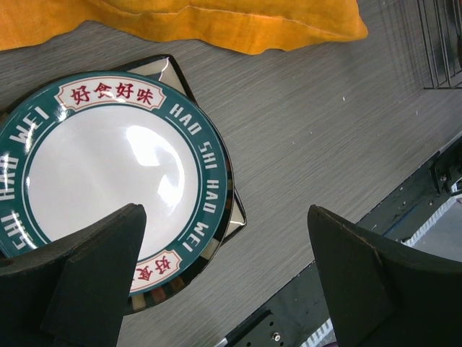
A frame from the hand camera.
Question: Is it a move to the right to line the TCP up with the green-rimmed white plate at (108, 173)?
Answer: no

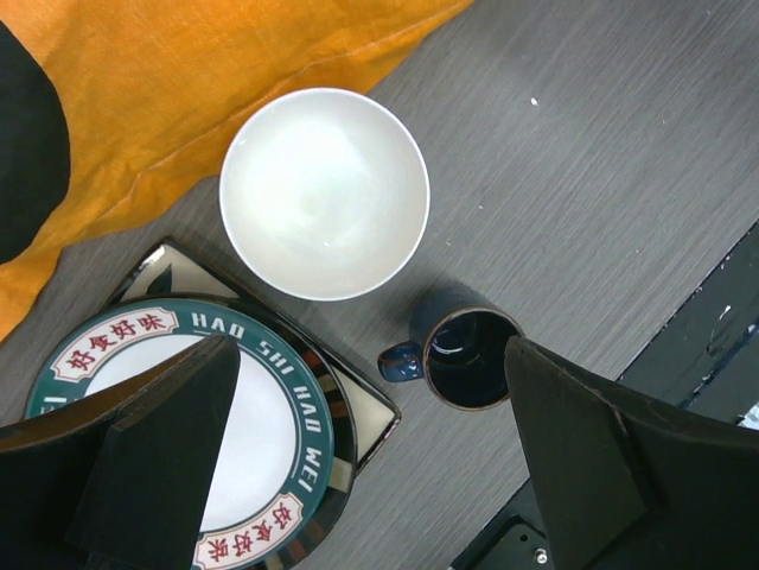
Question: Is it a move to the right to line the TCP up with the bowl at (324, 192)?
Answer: no

